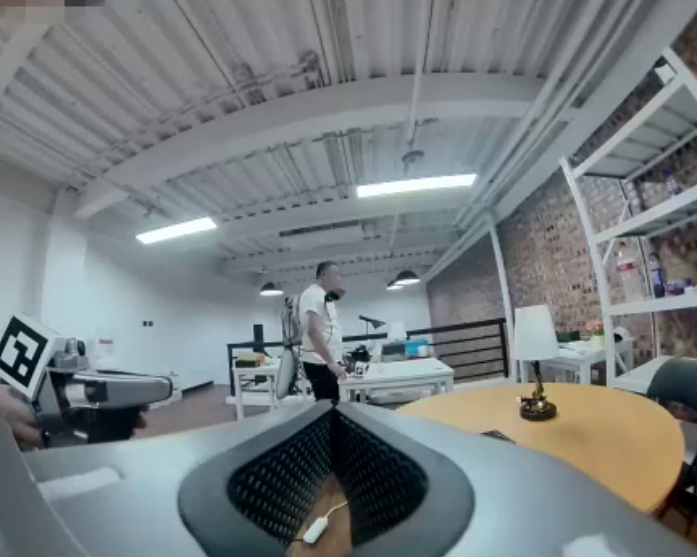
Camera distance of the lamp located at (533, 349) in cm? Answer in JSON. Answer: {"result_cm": 67}
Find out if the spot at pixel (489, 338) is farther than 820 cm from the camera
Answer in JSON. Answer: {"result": false}
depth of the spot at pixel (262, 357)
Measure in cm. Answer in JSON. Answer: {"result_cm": 254}
